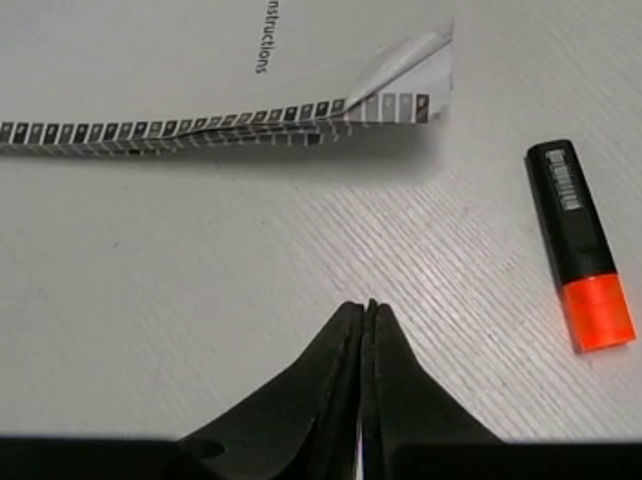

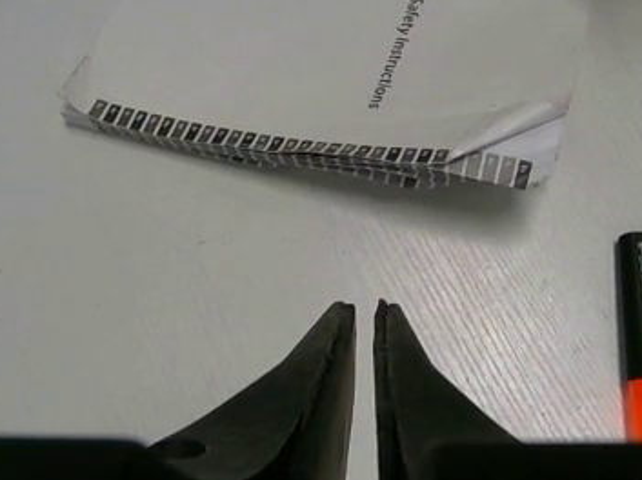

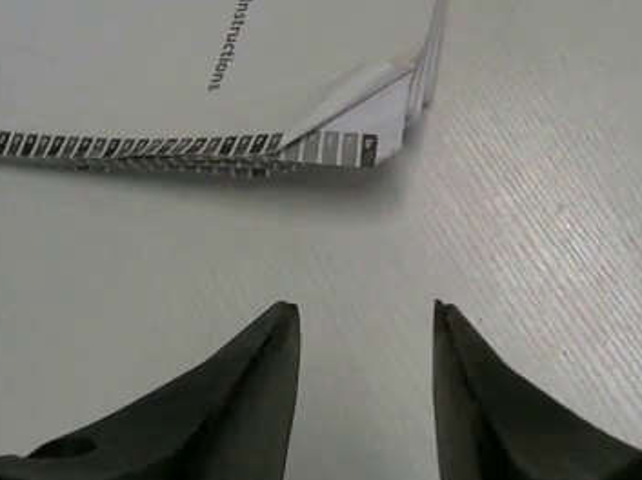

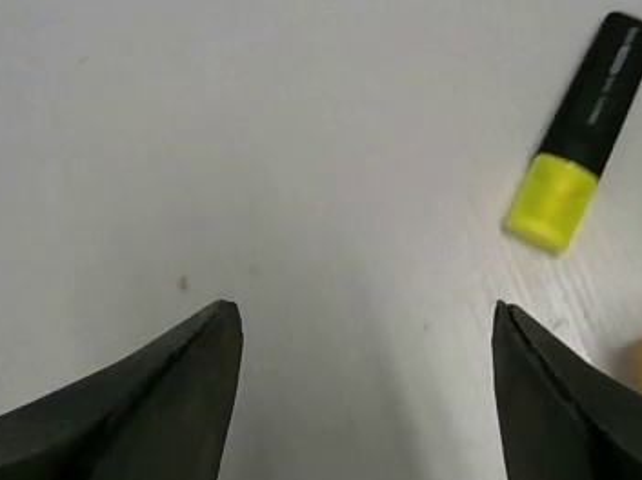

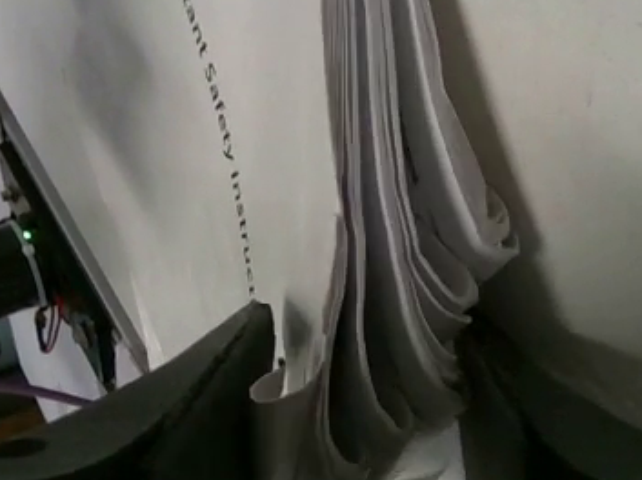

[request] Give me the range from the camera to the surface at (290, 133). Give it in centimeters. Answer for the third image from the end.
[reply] The surface at (290, 133) sits about 28.6 cm away.
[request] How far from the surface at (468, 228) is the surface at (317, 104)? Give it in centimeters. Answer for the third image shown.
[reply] Just about 8.6 cm.
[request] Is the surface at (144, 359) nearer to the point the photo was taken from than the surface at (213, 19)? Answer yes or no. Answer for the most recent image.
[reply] no
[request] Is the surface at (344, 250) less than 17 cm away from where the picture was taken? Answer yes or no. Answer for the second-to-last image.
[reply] no
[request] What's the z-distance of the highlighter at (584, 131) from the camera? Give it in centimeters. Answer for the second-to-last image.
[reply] The depth is 27.2 cm.
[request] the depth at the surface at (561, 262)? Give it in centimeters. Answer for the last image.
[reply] Around 11.8 cm.
